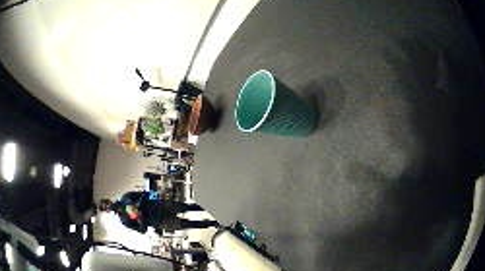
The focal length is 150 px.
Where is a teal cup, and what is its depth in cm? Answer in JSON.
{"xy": [274, 119], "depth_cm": 16.3}
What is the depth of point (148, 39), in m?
0.795
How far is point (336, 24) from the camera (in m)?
0.185
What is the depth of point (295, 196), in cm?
22.1
